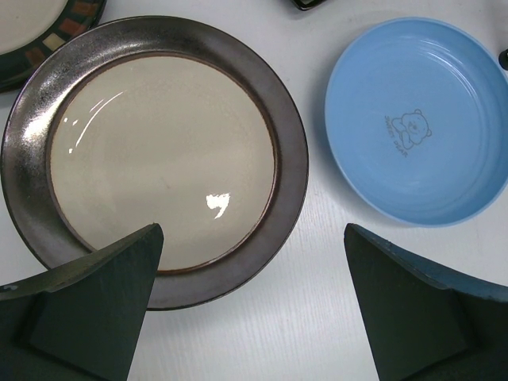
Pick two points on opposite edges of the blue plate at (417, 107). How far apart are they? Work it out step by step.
True size ≈ 19.6 cm
Edge pixels: (416, 18), (416, 224)
Apparent size = 224 − 18 = 206 px
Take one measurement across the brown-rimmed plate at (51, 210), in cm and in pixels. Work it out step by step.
True size ≈ 22.2 cm
Edge pixels: (16, 101), (297, 215)
Apparent size = √((297 − 16)² + (215 − 101)²) = 303 px
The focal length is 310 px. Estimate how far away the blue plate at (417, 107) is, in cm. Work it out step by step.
Depth = focal length × true size ÷ apparent size = 310 × 19.6 ÷ 206 = 29.5 cm
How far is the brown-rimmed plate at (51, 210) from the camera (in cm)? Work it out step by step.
Depth = focal length × true size ÷ apparent size = 310 × 22.2 ÷ 303 = 22.7 cm
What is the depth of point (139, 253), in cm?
12.2
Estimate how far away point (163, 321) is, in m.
0.264
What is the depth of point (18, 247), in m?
0.249
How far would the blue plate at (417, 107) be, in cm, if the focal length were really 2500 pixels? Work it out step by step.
Depth = focal length × true size ÷ apparent size = 2500 × 19.6 ÷ 206 = 237.9 cm
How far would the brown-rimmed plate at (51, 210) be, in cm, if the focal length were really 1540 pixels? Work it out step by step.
Depth = focal length × true size ÷ apparent size = 1540 × 22.2 ÷ 303 = 112.8 cm
